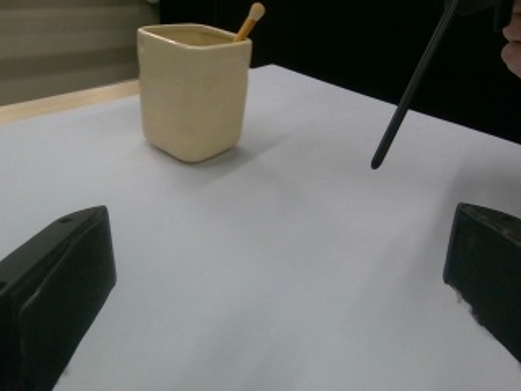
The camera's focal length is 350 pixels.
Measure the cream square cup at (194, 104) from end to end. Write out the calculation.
Actual size: about 14.0 cm
Endpoints: (194, 25), (194, 162)
Size in the image = 162 - 25 = 137 px
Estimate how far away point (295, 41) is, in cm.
106.2
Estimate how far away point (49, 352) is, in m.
0.06
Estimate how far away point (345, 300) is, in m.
0.23
